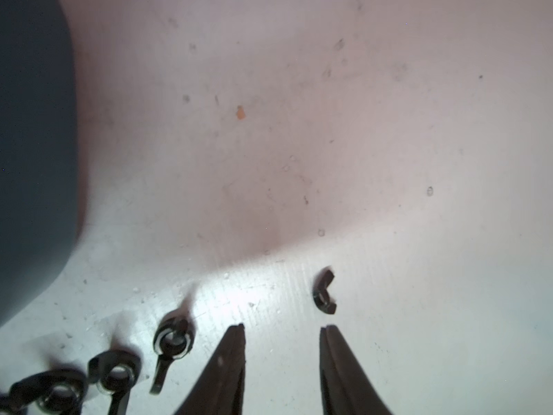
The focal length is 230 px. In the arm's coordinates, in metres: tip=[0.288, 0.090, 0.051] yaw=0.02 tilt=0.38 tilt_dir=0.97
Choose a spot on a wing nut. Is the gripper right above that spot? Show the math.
Wing nut: at (324, 292)
Going straight down, the gripper lands at: (271, 284)
Offset right in the image: about 0.033 m
Offset up in the image: about -0.007 m
Image right, in the arm's axes = (cos(yaw), sin(yaw)) = (cos(0.02), sin(0.02)) = (1.000, 0.020)
Image up, in the arm's axes = (-sin(yaw), cos(yaw)) = (-0.020, 1.000)
Move = offset right * image right + offset up * image up = 0.033 * (1.000, 0.020) + (-0.007) * (-0.020, 1.000) = (0.033, -0.006) m
New position = tip + move = (0.288, 0.090) + (0.033, -0.006) = (0.321, 0.084) m
Distance to move = sqrt(0.033^2 + (-0.006)^2) = 0.034 m
Lined up (within 0.02 m)? 0.034 >= 0.02, so no
